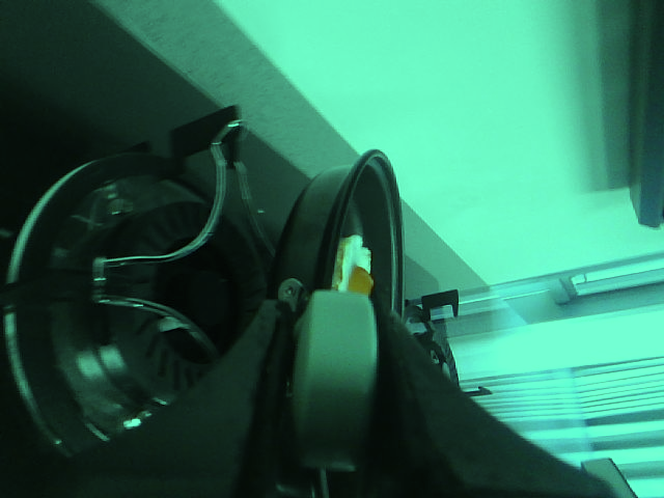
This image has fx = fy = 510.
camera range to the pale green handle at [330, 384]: 9.6 cm
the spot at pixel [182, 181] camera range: 31.5 cm
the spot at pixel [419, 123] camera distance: 60.0 cm
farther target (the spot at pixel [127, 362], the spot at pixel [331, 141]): the spot at pixel [331, 141]
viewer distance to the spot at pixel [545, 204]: 83.8 cm
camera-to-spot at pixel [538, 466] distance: 6.3 cm
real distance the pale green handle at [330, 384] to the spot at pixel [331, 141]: 53.0 cm
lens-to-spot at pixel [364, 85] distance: 52.9 cm
